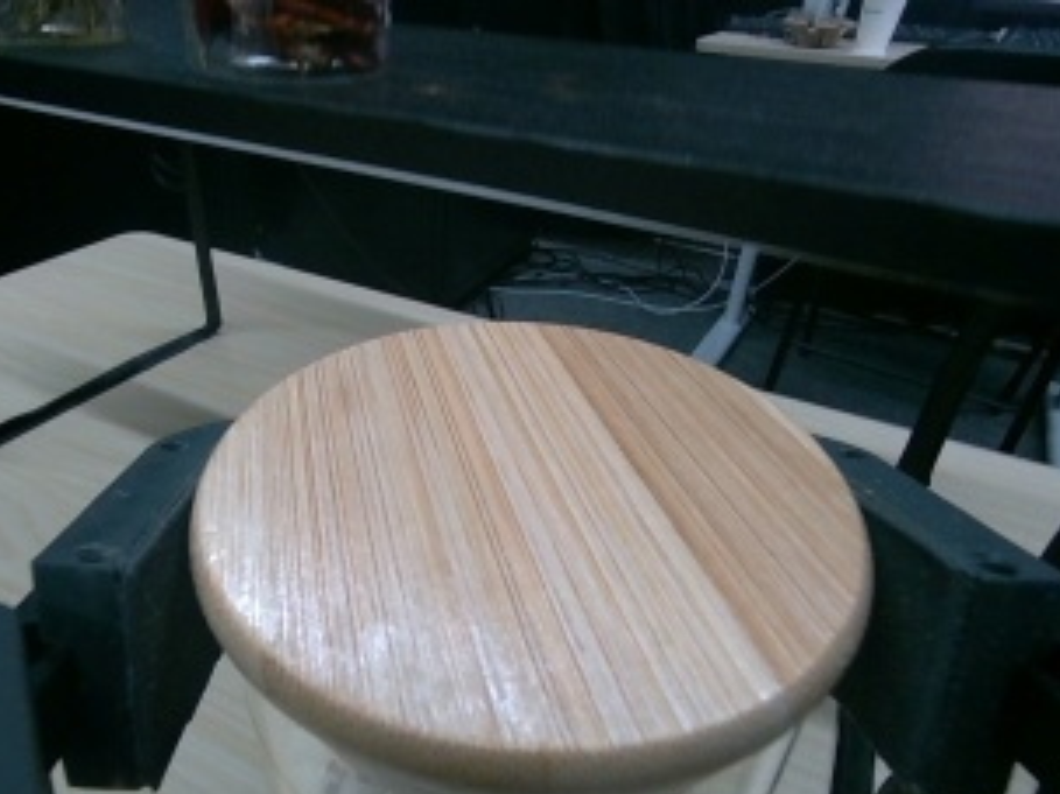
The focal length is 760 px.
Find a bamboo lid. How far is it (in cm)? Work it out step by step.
Location: (530, 547)
Opposite edges: (194, 563), (869, 563)
Size in the image = 869 − 194 = 675 px
True size ≈ 5.4 cm
Distance = focal length × true size / size in the image = 760 × 5.4 / 675 = 6.1 cm
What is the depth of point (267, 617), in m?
0.056
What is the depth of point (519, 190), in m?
0.181
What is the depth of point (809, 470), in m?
0.069
